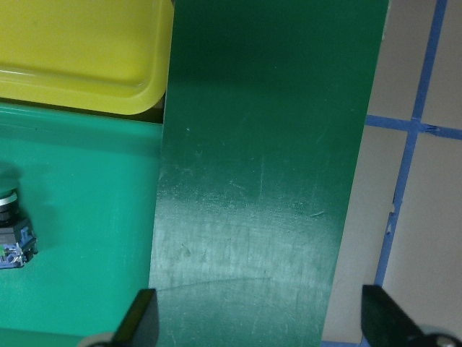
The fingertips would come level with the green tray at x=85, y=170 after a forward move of 163 mm.
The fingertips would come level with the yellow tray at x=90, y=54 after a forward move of 157 mm.
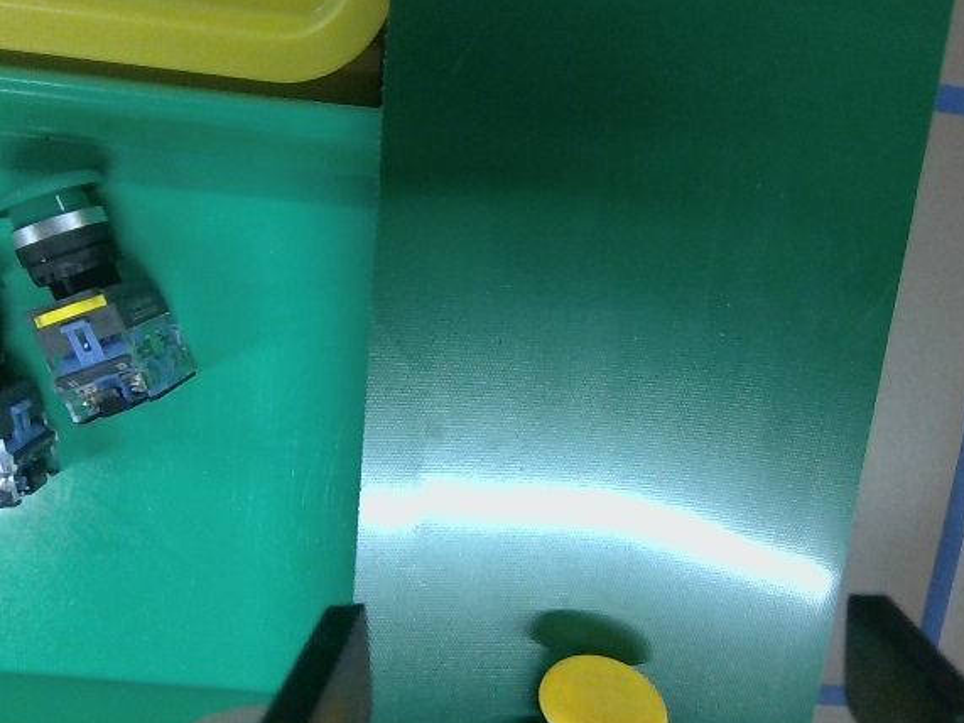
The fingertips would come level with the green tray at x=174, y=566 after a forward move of 139 mm.
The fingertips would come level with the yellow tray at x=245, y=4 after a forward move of 122 mm.
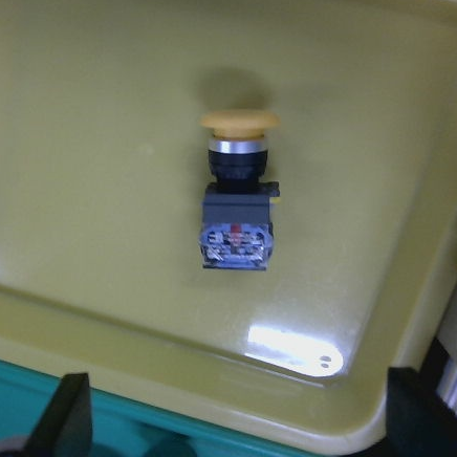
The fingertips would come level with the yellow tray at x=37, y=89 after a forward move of 120 mm.
